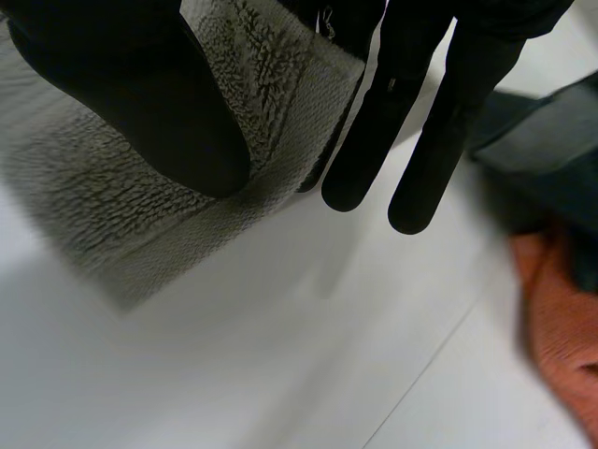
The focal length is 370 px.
Say which is more distant from the camera: the spot at pixel column 471, row 236 or the spot at pixel column 505, row 140.
1) the spot at pixel column 505, row 140
2) the spot at pixel column 471, row 236
2) the spot at pixel column 471, row 236
How far from the camera would you say the spot at pixel column 564, row 117 is?
1) 397 millimeters
2) 197 millimeters
3) 98 millimeters
2) 197 millimeters
Work out how far the spot at pixel column 514, row 108 is from the camera's viewpoint.
1) 479 millimeters
2) 263 millimeters
2) 263 millimeters
How far from the camera would you say the spot at pixel column 408, row 135 is?
1) 254 millimeters
2) 371 millimeters
1) 254 millimeters
